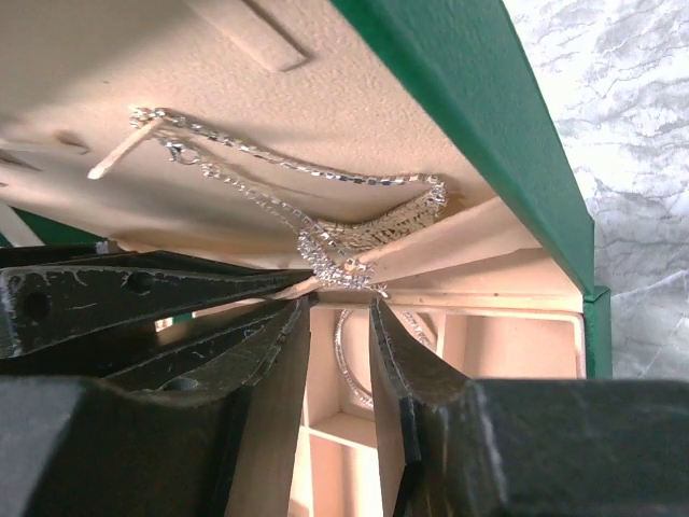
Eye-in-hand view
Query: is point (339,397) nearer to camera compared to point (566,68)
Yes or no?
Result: no
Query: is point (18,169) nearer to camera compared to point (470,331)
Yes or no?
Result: yes
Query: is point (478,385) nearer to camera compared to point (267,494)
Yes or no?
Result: yes
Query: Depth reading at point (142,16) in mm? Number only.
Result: 67
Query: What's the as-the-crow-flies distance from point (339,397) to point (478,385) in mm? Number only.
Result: 252
